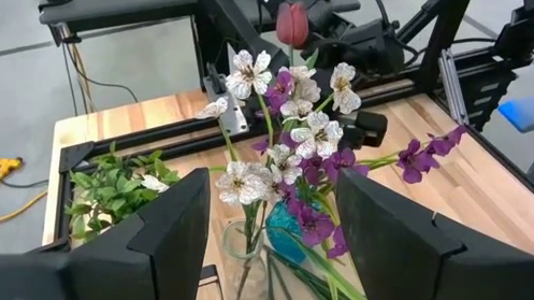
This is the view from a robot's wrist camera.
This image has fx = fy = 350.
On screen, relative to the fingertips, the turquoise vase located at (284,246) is lower.
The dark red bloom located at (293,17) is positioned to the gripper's right.
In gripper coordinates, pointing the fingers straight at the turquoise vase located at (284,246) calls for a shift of 4.8 cm right and 28.0 cm down.
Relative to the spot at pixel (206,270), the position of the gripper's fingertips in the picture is higher.
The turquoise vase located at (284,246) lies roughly 42.1 cm from the fingertips.
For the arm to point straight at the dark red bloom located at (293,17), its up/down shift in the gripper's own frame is 2.8 cm up.
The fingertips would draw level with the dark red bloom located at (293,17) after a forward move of 39.6 cm.
